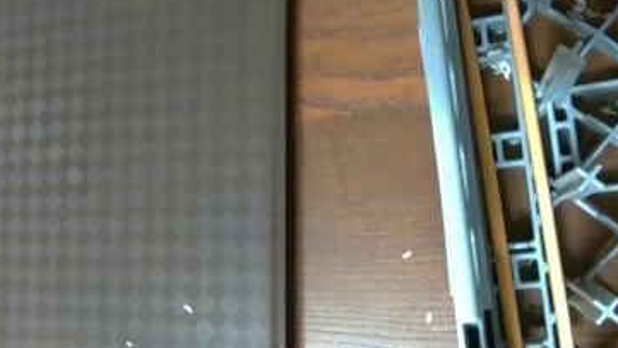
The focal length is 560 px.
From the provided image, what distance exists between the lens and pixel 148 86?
0.398 meters

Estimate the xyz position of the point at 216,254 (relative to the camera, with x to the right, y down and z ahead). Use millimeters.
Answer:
(-61, 54, 370)

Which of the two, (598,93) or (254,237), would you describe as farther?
(254,237)

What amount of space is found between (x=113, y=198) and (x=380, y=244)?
194 millimetres

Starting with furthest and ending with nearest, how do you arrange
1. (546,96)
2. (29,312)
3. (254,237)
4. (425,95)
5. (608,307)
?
(29,312), (254,237), (425,95), (546,96), (608,307)

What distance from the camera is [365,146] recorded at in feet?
1.136

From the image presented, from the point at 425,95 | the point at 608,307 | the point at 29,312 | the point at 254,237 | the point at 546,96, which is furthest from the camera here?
the point at 29,312

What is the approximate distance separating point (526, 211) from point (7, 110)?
38.2 centimetres

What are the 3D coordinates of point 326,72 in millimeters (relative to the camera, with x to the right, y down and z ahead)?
(11, -64, 359)

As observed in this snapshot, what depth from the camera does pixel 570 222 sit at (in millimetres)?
299

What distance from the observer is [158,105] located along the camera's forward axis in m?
0.394

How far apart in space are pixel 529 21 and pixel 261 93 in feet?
0.558

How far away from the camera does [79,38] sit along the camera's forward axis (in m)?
0.420

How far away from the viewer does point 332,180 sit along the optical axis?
13.81 inches

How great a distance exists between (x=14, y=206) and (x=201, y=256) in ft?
0.531

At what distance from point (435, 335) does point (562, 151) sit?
0.417 feet

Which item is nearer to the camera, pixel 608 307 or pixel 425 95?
pixel 608 307

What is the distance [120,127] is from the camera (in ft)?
1.319

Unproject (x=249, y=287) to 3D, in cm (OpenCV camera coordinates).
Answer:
(-3.9, 7.4, 36.0)

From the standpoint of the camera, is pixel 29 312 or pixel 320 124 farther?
pixel 29 312

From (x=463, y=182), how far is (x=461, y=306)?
51 mm

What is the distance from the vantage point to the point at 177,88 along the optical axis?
391mm

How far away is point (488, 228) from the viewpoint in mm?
298
